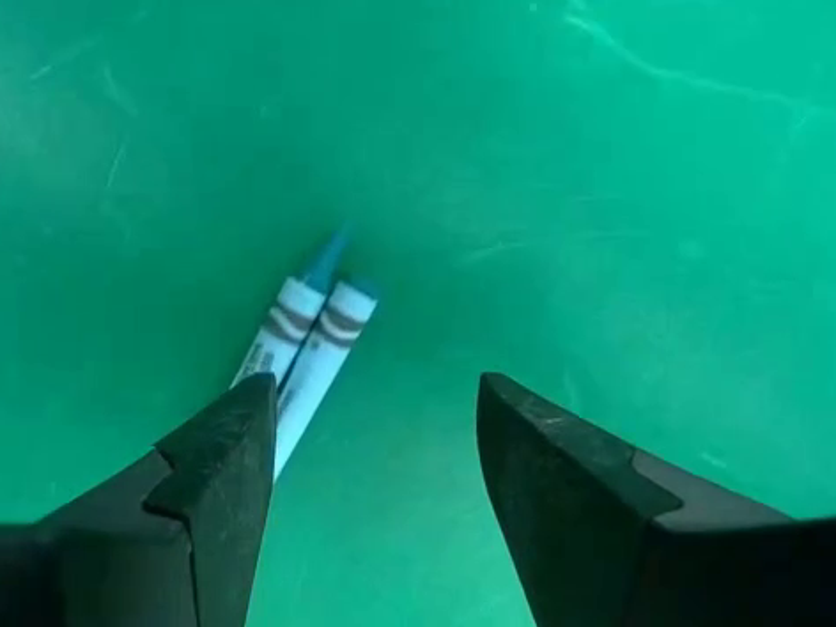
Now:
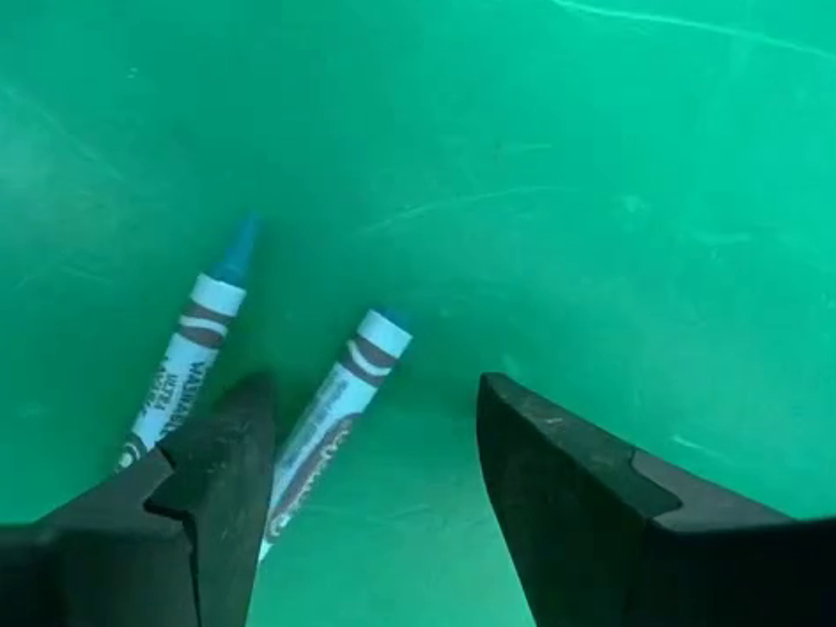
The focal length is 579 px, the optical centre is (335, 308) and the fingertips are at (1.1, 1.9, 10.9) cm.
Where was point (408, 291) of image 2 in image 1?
[479, 313]
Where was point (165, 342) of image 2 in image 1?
[252, 338]
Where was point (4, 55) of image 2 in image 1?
[150, 85]
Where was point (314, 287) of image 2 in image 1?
[390, 300]
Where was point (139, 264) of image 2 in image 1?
[242, 271]
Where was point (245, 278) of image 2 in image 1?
[328, 286]
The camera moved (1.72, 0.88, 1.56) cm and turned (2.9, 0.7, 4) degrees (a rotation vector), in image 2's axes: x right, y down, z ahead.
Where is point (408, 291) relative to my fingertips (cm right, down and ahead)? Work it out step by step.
Match in image 1: (479, 313)
Lens distortion: small
Corrected for the turn = (479, 313) rotated by (-2.9, -0.7, -4) degrees = (473, 332)
Disparity in x = 473 - 408 = 65 px
Pixels from centre = 473 - 335 = 138 px
Depth = (focal length × move right - pixels from centre × move ahead) / disparity = (579 × 1.72 - 138 × 1.56) / 65 = (995.88 - 215.28) / 65 = 780.6 / 65 = 12.0 cm
Right of the camera = (x - centre x) × depth / focal length = (408 - 335) × 12.0 / 579 = 1.5 cm
Down from the camera = (y - centre y) × depth / focal length = (291 - 308) × 12.0 / 579 = -0.4 cm
From the fingertips = (right, down, depth) - fingertips = (1.5, -0.4, 12.0) - (1.1, 1.9, 10.9) = (0.4, -2.3, 1.1) cm
If I closed now, would that point be between the fingertips? no
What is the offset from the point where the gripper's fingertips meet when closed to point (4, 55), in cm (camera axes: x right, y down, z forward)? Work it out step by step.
Match in image 1: (150, 85)
Lens distortion: small
Corrected for the turn = (150, 85) rotated by (-2.9, -0.7, -4) degrees = (132, 131)
Disparity in x = 132 - 4 = 128 px
Pixels from centre = 132 - 335 = -203 px
Depth = (focal length × move right - pixels from centre × move ahead) / disparity = (579 × 1.72 - (-203) × 1.56) / 128 = (995.88 - (-316.68)) / 128 = 1312.56 / 128 = 10.3 cm
Right of the camera = (x - centre x) × depth / focal length = (4 - 335) × 10.3 / 579 = -5.9 cm
Down from the camera = (y - centre y) × depth / focal length = (55 - 308) × 10.3 / 579 = -4.5 cm
From the fingertips = (right, down, depth) - fingertips = (-5.9, -4.5, 10.3) - (1.1, 1.9, 10.9) = (-7.0, -6.4, -0.6) cm
If I closed now, would that point be between the fingertips? no
